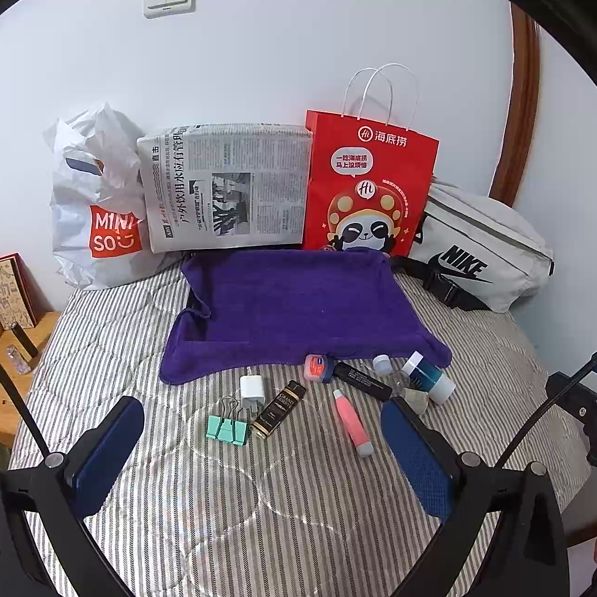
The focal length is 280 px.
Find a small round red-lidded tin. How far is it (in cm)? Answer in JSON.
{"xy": [318, 366], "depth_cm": 33.2}
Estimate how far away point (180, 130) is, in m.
0.365
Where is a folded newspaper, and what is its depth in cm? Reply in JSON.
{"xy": [226, 186], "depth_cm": 40.9}
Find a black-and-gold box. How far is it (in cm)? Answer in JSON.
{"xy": [278, 409], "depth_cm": 30.1}
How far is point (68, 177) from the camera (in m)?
0.266
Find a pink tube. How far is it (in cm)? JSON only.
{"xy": [352, 422], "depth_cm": 28.8}
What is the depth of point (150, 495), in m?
0.229
